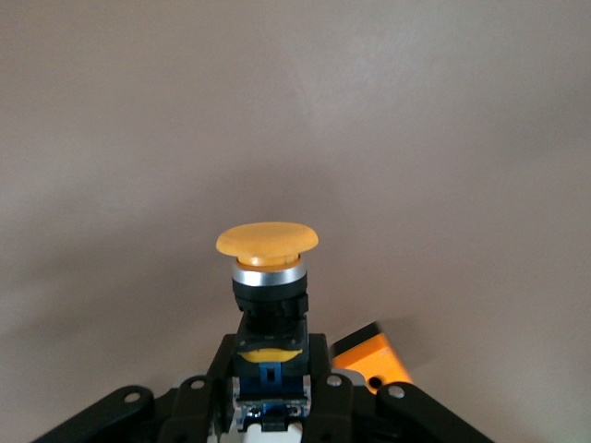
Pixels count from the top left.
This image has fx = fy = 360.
Operator: I'm trying to tell which is farther from the camera, the surface at (408, 132) or the surface at (147, 314). Answer in JSON.
Robot: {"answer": "surface at (147, 314)"}
Operator: Give me the depth of the surface at (530, 412). Use mm. A rough figure will do. Answer in JSON.
Robot: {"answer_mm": 518}
Operator: Which is the far one, the surface at (372, 69) or the surface at (353, 308)? Answer in JSON.
Robot: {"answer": "surface at (353, 308)"}
